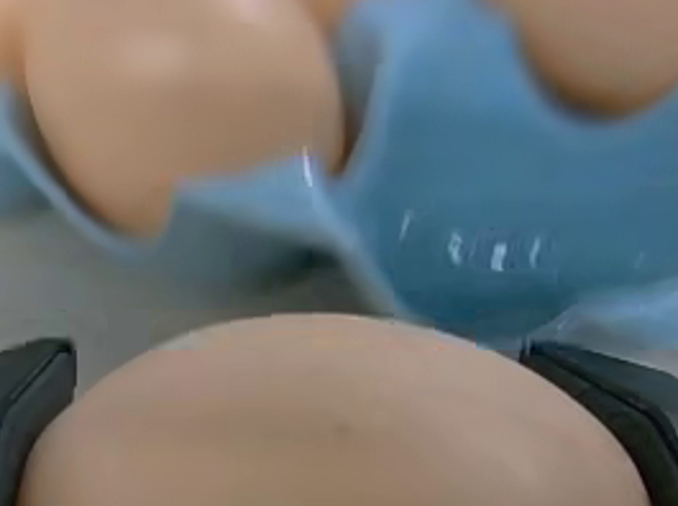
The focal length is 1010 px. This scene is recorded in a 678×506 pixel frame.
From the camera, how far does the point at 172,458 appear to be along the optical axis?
0.221 feet

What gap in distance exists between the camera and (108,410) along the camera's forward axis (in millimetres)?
73

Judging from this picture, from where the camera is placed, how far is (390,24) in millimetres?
135

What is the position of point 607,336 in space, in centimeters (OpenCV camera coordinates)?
(3.4, 1.1, 13.3)

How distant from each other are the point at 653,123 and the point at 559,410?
0.070m

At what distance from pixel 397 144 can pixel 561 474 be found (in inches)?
2.68

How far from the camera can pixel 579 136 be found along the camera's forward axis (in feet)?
0.440

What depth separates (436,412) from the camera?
70mm

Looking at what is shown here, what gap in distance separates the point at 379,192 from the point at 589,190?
1.04 inches

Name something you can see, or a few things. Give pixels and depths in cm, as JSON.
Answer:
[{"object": "carton", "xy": [497, 218], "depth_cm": 13.2}]

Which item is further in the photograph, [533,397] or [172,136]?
[172,136]

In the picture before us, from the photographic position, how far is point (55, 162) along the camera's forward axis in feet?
0.450

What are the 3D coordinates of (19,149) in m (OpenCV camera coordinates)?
(-0.043, -0.014, 0.134)

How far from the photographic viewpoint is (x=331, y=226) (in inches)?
4.75

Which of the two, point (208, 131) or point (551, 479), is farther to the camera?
point (208, 131)

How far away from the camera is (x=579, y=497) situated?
69 mm
